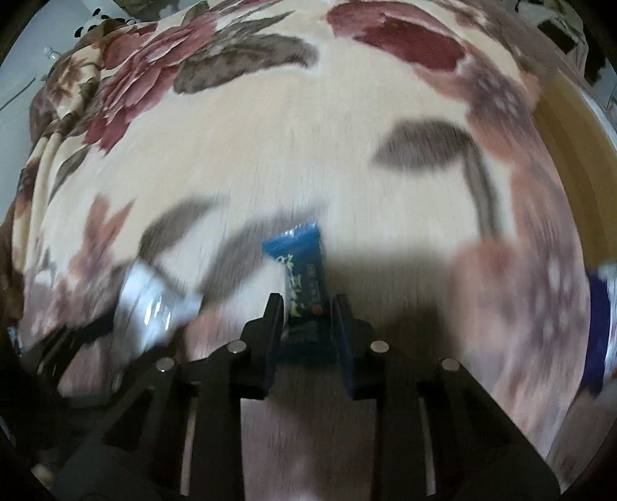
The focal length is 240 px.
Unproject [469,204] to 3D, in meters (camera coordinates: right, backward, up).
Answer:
(0.106, -0.126, 0.027)

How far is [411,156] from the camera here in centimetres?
14.3

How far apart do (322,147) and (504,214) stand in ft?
0.45

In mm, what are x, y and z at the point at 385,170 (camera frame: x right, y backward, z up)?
(53, -146, 50)

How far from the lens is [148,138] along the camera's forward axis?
25.2cm

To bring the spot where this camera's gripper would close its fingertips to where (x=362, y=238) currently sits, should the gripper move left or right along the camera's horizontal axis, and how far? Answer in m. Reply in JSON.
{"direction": "right", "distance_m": 0.034}

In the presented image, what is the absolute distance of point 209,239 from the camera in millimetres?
156

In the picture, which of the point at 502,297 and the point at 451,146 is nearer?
the point at 502,297

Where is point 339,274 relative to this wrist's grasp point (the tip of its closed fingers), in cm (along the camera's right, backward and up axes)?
(1.9, -1.0, 1.9)

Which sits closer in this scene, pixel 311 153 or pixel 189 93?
pixel 311 153

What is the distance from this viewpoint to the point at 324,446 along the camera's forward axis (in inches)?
4.35

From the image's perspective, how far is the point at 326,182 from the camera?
0.15m

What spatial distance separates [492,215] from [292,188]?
0.14 metres

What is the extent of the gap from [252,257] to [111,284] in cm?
16.2

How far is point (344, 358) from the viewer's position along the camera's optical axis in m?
0.07

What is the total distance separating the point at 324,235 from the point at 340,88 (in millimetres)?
128

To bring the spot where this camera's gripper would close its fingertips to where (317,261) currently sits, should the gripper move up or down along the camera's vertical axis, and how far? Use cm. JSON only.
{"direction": "up", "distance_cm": 2.8}

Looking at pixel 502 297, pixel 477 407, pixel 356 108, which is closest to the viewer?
pixel 477 407

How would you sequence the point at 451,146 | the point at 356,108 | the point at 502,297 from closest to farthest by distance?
the point at 502,297 < the point at 451,146 < the point at 356,108

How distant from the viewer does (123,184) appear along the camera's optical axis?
0.23 metres

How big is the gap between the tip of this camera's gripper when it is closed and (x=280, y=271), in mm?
32

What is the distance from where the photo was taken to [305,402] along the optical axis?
125mm

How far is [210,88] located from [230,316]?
0.28m

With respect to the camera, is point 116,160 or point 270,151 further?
point 116,160

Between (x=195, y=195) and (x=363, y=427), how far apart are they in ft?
0.66

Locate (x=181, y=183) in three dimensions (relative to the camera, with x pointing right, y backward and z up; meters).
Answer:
(-0.108, -0.182, 0.054)

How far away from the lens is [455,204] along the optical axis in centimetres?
12.8
